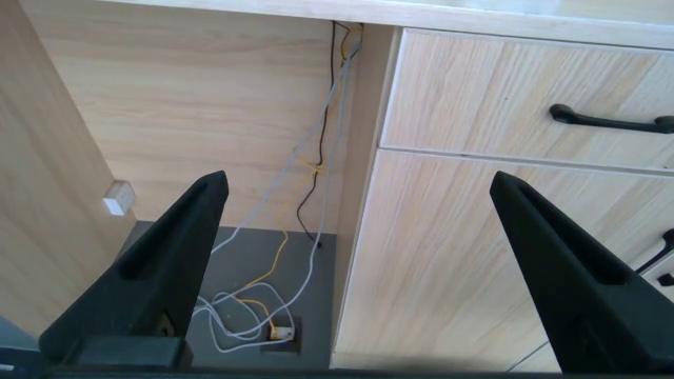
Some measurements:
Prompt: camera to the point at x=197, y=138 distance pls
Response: 104.1 centimeters

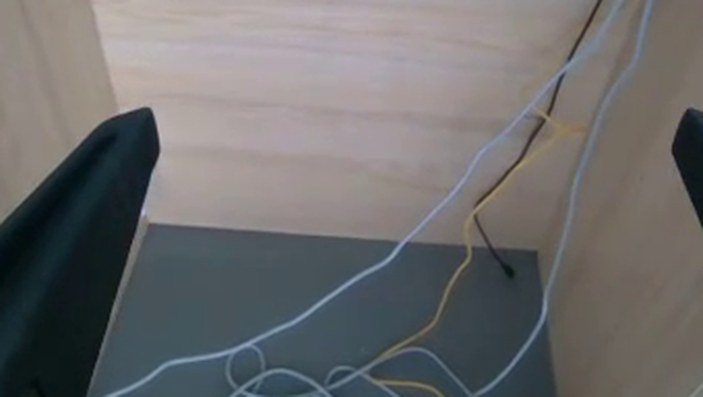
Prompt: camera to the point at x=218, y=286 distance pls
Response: 126.3 centimeters

